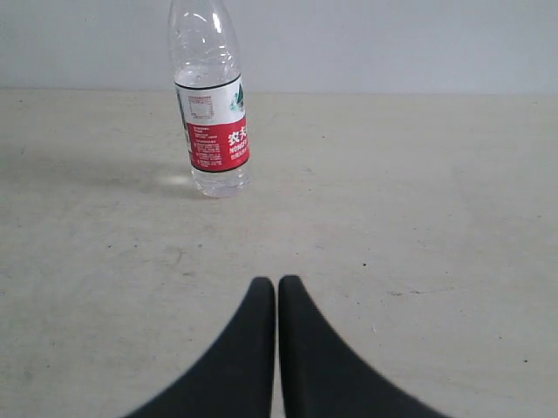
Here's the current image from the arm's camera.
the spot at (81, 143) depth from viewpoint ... 57 centimeters.
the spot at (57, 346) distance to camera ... 32 centimeters.
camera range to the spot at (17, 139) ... 59 centimeters.
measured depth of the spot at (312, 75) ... 64 centimeters.
